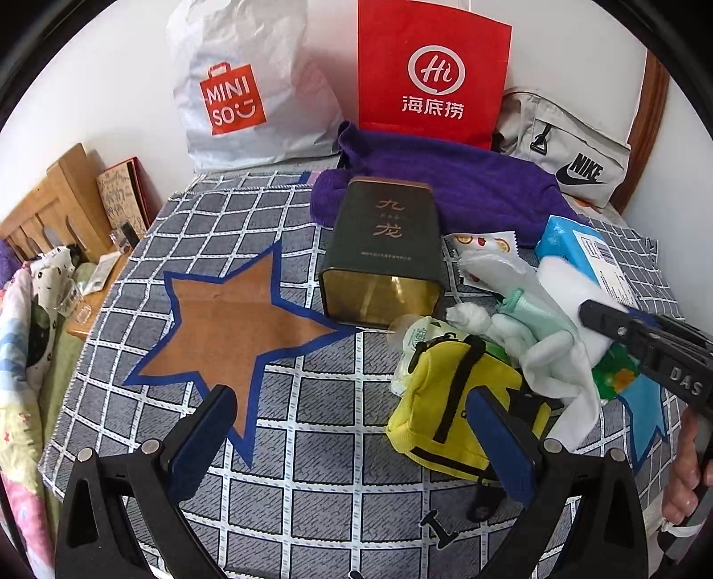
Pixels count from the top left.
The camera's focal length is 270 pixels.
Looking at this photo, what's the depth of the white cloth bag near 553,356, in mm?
around 133mm
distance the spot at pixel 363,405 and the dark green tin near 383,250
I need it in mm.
around 103mm
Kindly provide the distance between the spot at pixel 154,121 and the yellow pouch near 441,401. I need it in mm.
around 734mm
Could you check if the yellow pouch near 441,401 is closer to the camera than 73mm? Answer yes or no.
no
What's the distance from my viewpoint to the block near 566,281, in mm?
around 153mm
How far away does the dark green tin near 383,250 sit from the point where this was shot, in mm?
around 172mm
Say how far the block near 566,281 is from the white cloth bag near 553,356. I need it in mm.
around 62mm
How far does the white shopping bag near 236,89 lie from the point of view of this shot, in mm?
around 234mm
